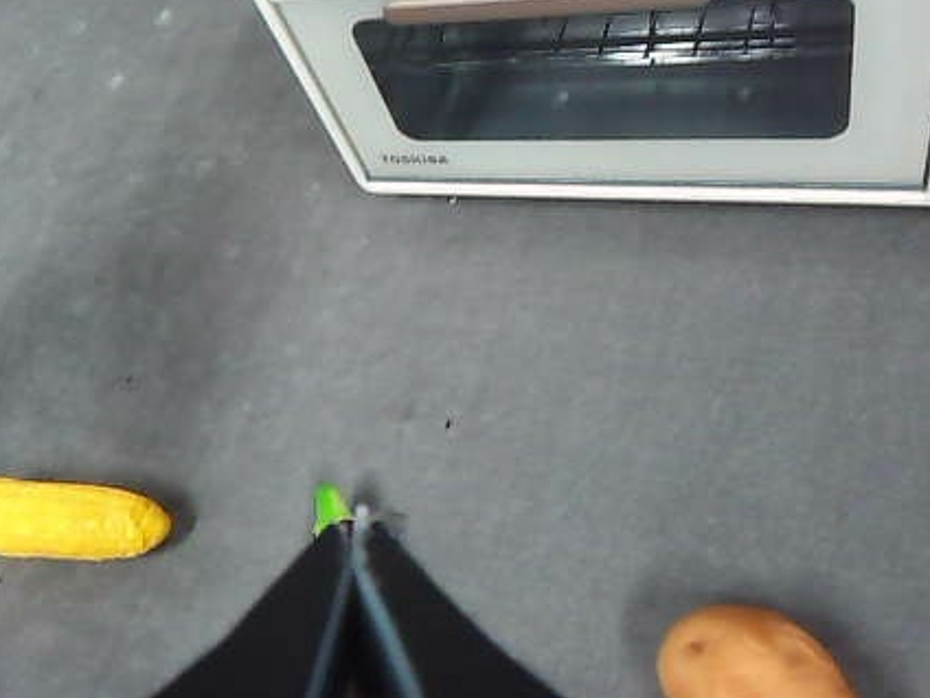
Q1. What is the remaining forward travel for the fingers to reach the brown potato (mm)? Leave out the unit.
A1. 181

Q2. Give the vertical distance between the gripper's pointing direction and the brown potato in the hand-mounted camera view. (in mm) Leave out the unit. Count up as positive.
A2. -170

Q3. how far is the brown potato off the gripper centerline, left or right (mm)? Leave out the unit. Count right as positive.
A3. +143

